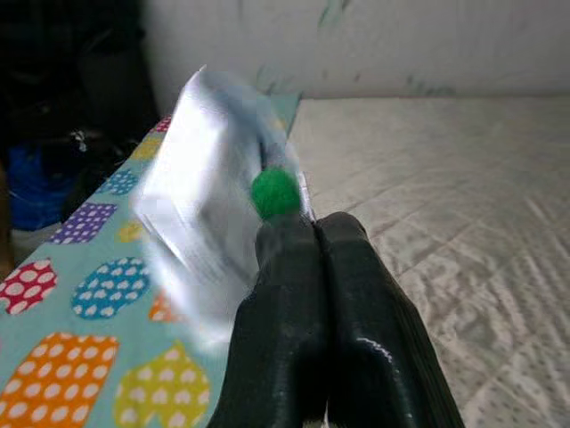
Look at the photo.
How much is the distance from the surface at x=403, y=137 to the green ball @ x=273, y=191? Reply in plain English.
Between the surface at x=403, y=137 and the green ball @ x=273, y=191, the distance is 38.1 inches.

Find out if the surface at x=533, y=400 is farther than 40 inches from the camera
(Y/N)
N

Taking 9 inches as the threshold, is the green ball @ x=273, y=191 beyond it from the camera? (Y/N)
N

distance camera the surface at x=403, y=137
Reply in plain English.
The camera is separated from the surface at x=403, y=137 by 39.3 inches.

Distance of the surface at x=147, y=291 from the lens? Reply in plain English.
The scene depth at the surface at x=147, y=291 is 24.0 inches.

